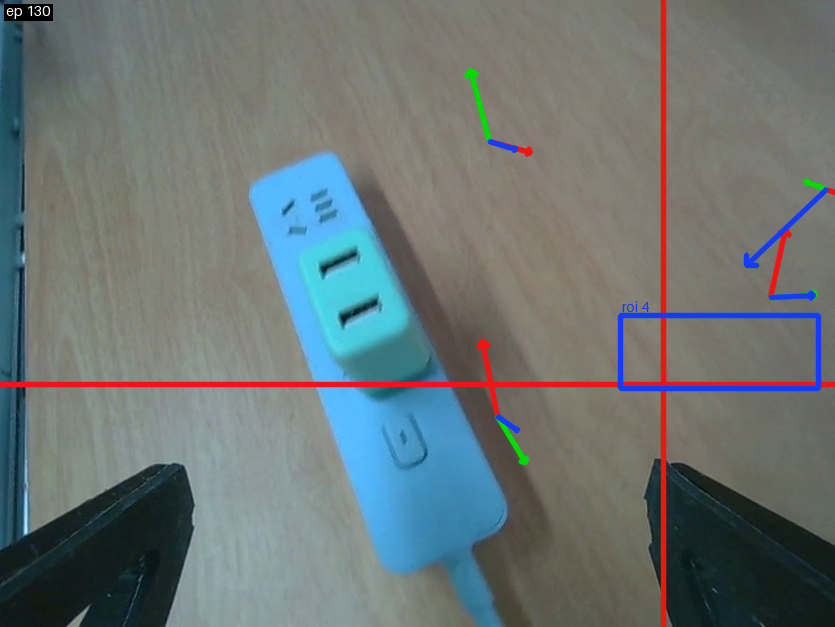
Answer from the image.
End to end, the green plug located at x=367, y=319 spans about 5.1 cm.
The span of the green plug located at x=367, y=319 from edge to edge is 2.5 cm.
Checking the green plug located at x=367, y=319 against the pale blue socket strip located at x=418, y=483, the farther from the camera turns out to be the pale blue socket strip.
